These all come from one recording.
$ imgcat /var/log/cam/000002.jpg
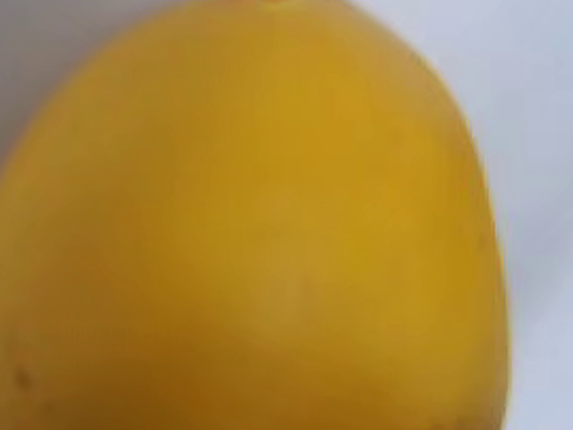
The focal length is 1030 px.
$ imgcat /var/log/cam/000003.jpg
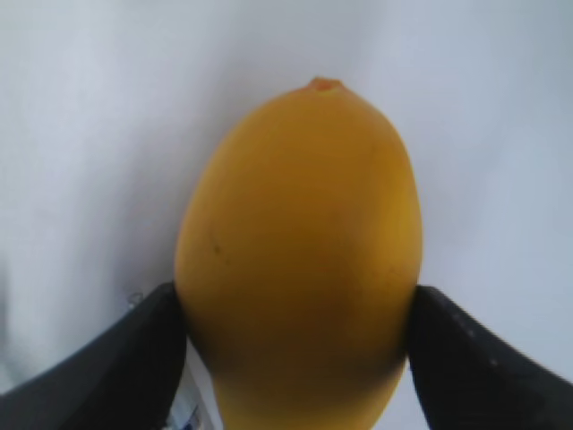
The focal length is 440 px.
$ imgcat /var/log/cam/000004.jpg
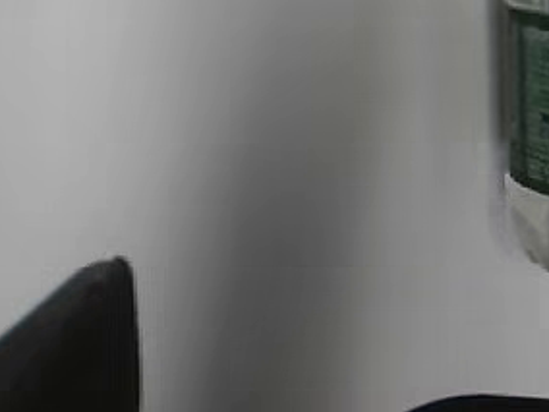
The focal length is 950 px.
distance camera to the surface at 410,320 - 0.331 m
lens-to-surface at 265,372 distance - 0.335 m
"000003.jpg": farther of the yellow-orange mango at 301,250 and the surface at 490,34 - The surface at 490,34
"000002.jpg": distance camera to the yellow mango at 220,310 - 0.089 m
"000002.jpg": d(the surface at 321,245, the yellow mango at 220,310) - 0.011 m
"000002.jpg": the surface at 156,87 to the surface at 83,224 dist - 0.015 m
